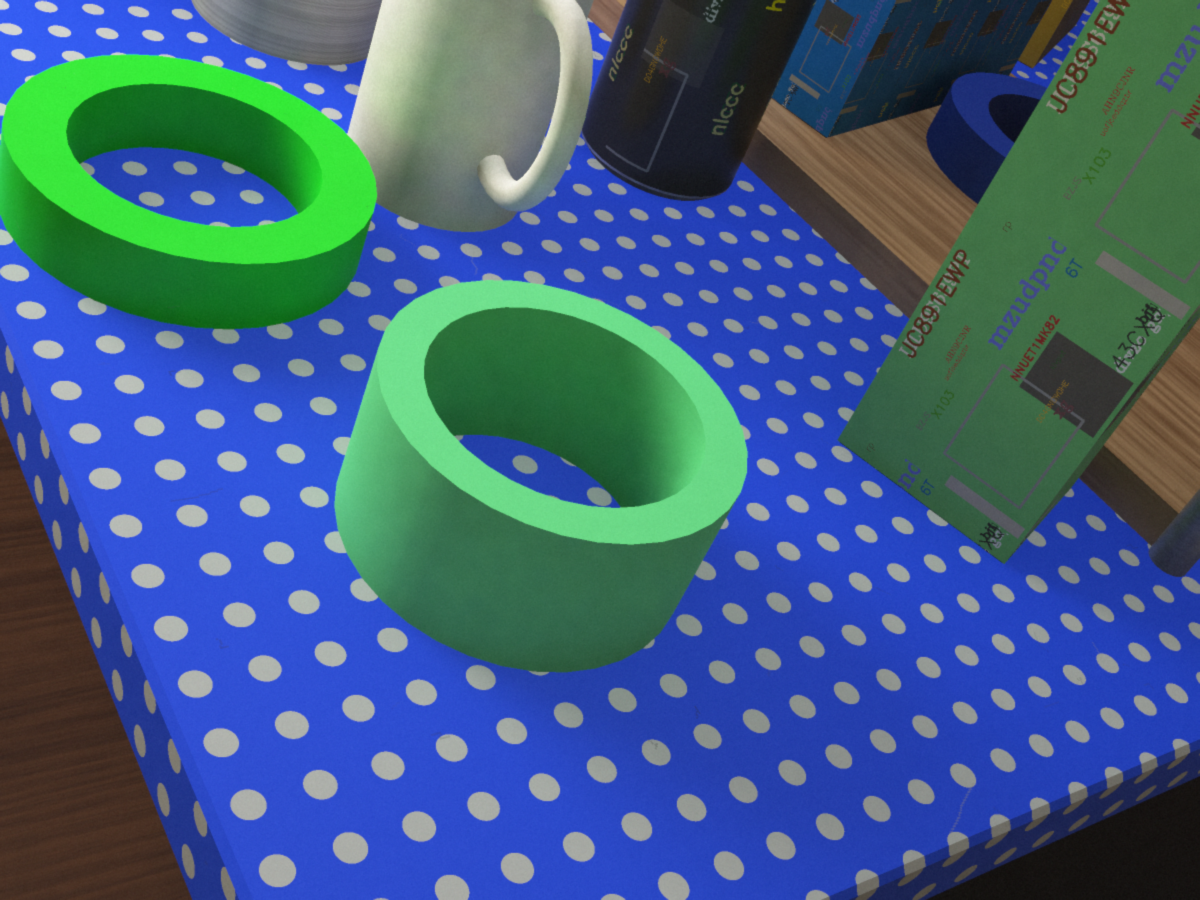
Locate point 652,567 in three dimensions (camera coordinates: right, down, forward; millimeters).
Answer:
(13, 28, 347)

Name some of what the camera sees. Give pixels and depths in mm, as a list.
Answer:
- mug (472, 106): 466 mm

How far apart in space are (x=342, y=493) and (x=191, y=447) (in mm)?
43

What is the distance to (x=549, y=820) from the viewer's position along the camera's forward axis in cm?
33.0

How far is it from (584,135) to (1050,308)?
220 millimetres

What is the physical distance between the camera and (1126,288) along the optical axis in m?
0.407

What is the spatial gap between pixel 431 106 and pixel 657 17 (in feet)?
0.348

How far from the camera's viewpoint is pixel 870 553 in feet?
1.457

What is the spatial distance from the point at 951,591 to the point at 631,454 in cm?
11.3

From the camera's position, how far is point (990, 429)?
448mm

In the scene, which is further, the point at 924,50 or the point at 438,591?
the point at 924,50

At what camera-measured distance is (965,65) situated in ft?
2.233

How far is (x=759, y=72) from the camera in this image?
0.534 meters

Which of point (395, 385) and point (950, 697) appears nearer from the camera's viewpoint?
point (395, 385)

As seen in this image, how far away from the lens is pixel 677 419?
0.393 meters

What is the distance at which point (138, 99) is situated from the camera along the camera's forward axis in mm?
458

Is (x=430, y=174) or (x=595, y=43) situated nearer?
(x=430, y=174)

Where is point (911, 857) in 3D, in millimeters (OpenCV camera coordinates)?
(78, 102, 359)
